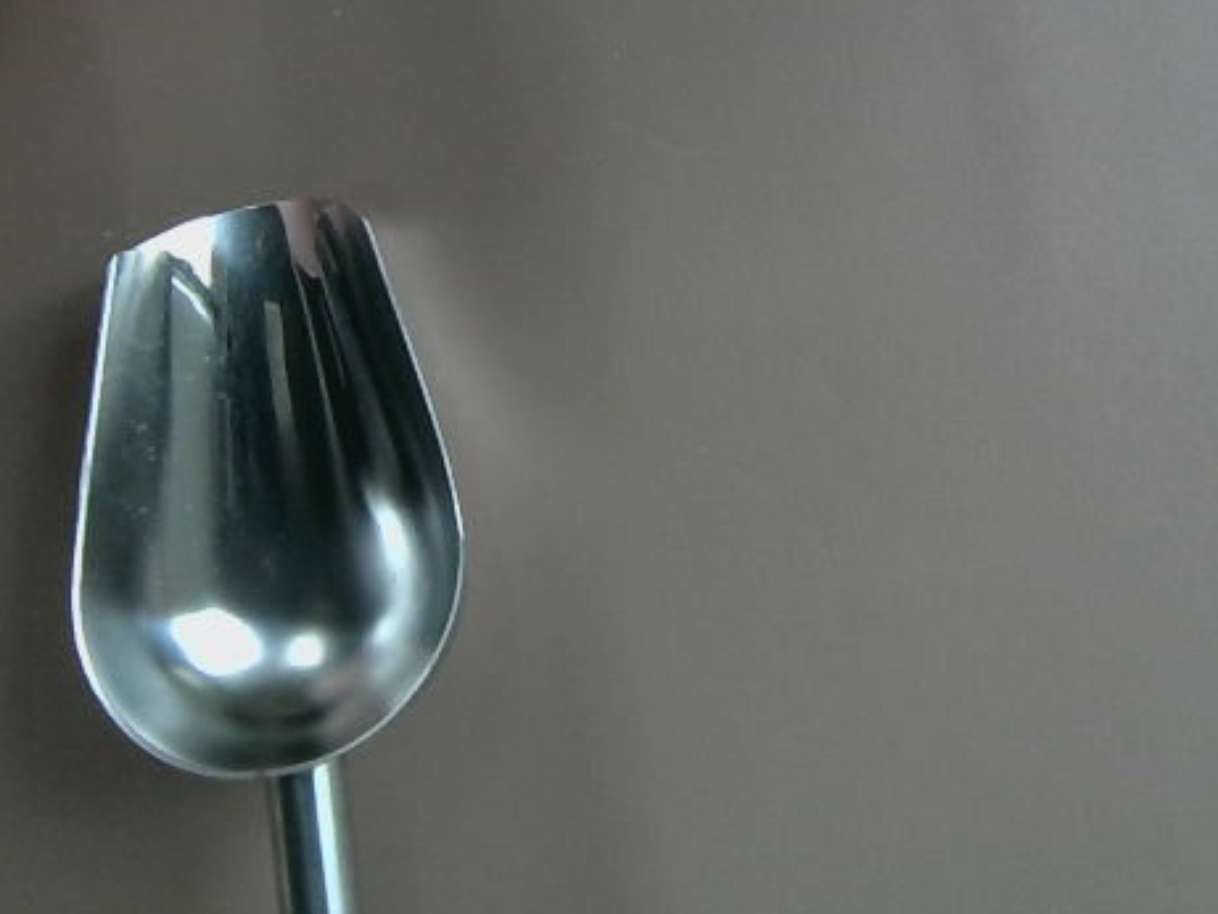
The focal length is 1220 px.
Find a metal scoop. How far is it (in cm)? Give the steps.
Position in the image: (268, 516)
Edge pixels: (78, 543), (459, 576)
Size in pixels = sqrt((459 - 78)^2 + (576 - 543)^2) = 382 px
Actual size ≈ 9.8 cm
Distance = focal length * actual size / size in pixels = 1220 * 9.8 / 382 = 31.3 cm
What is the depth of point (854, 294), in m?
0.354
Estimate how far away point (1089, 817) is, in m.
0.351
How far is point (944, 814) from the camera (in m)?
0.350
